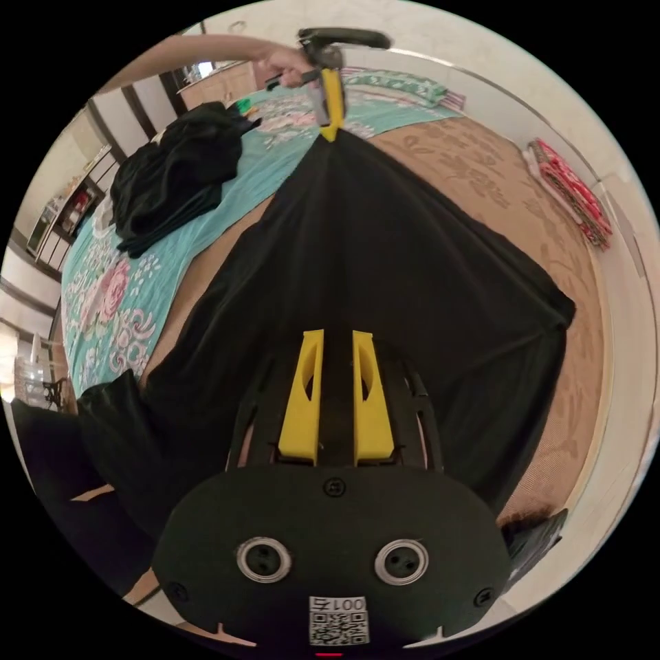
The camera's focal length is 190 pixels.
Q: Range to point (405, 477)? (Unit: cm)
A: 4.5 centimetres
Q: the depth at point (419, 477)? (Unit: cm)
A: 4.5 centimetres
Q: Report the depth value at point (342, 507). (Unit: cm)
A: 3.9 centimetres
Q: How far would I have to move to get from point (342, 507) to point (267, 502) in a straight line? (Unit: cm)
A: 2.1 centimetres
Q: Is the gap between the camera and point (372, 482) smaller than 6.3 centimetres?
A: Yes
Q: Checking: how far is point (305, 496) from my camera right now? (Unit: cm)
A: 4.2 centimetres
